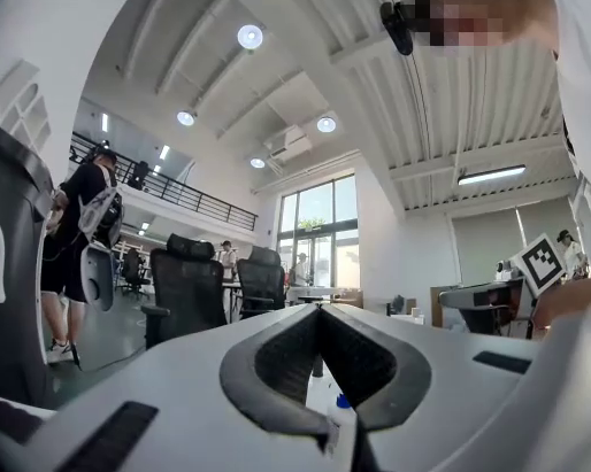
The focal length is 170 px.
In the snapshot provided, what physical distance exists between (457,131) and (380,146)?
1073mm

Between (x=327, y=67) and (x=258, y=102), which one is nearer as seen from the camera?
(x=327, y=67)

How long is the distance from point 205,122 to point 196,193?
104.67 inches

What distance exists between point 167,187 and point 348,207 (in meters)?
5.770

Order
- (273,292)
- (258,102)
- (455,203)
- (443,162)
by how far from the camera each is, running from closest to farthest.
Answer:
(273,292), (443,162), (455,203), (258,102)

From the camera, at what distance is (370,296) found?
398.3 centimetres

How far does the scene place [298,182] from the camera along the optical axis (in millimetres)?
6441

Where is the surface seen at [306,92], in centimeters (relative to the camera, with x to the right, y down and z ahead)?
(21.9, -413.0, 405.1)

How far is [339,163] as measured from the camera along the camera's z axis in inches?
209.57

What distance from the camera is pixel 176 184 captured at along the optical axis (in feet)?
16.522

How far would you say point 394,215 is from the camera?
405.6cm

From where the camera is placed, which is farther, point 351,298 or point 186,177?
point 186,177

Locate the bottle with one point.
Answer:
(338, 420)

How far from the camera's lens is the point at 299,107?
15.055ft

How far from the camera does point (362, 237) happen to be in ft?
14.762

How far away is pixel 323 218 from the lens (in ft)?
18.784

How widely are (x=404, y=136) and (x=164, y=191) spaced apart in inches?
242.64

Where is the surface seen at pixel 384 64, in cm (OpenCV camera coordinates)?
(74.5, -150.3, 98.1)
